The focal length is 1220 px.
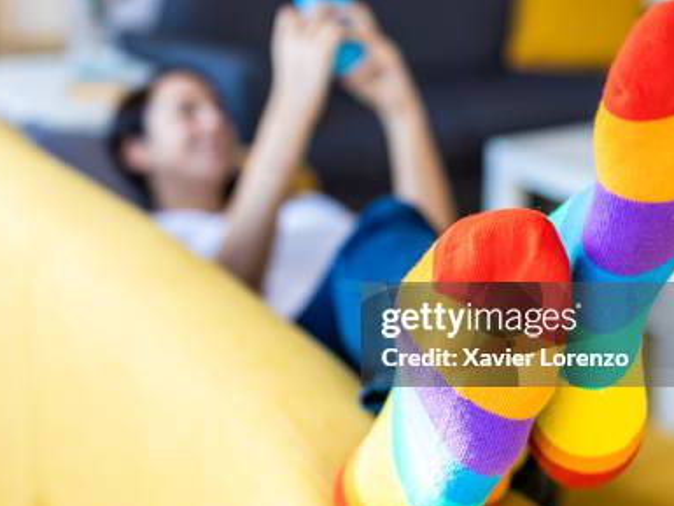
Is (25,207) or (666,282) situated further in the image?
(25,207)

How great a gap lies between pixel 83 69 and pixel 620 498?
2708 millimetres

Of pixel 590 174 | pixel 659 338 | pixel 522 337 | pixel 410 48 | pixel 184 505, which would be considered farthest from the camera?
pixel 410 48

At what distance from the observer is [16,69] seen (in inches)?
151

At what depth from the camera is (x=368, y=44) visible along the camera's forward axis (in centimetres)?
174

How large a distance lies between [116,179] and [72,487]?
93 centimetres

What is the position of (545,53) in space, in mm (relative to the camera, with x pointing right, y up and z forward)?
(787, 756, 4640)

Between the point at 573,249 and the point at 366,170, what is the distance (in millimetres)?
2777

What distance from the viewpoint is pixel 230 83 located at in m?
3.39

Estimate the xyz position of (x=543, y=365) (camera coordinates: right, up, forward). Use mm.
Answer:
(114, -62, 683)

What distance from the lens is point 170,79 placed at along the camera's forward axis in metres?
1.94

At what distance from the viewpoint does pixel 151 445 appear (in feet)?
3.28

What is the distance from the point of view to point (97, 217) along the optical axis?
1.25m

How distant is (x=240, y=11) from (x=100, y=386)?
3.04 m

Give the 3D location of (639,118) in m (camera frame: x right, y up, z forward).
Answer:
(0.16, 0.07, 0.67)

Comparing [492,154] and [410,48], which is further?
[410,48]

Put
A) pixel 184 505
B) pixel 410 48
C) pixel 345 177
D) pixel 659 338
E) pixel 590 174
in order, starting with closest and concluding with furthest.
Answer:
1. pixel 184 505
2. pixel 659 338
3. pixel 590 174
4. pixel 345 177
5. pixel 410 48

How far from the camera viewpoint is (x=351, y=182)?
3.51 m

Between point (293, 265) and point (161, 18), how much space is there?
2355 mm

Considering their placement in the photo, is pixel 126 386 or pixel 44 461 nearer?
pixel 126 386

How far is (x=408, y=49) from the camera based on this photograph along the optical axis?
4.41 metres

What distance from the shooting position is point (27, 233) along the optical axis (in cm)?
124

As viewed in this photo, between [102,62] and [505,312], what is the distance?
320 cm
